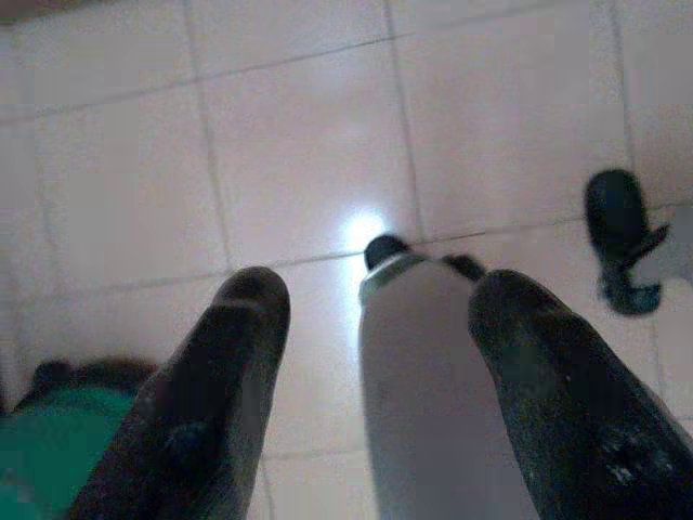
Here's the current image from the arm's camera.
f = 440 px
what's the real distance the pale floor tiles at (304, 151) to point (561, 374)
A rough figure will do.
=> It comes to 59 centimetres.
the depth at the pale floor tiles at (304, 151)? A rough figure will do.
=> The pale floor tiles at (304, 151) sits about 63 centimetres away.
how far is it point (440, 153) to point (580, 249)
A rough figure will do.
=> 23 centimetres
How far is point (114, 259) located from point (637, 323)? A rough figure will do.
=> Looks like 77 centimetres.
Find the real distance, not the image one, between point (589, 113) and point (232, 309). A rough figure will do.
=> They're about 63 centimetres apart.
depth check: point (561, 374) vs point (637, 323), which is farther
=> The farther one is point (637, 323).
